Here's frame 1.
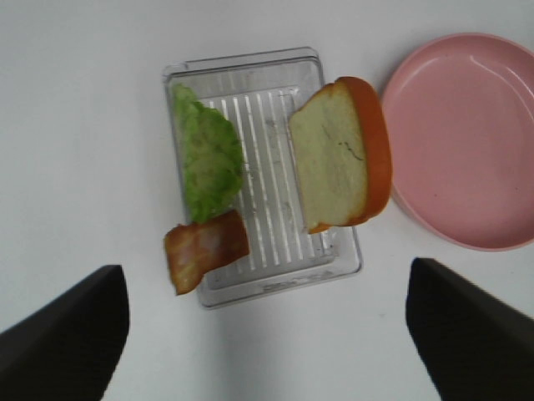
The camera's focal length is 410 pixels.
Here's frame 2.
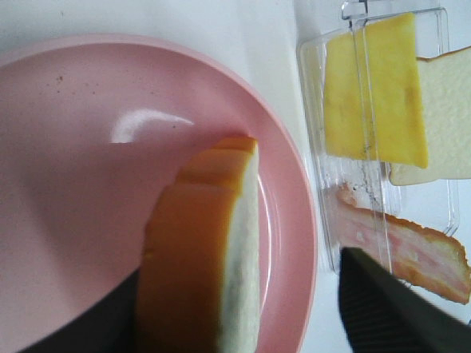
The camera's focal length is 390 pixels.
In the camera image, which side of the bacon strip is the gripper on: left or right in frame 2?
Left.
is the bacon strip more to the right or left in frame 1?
Left.
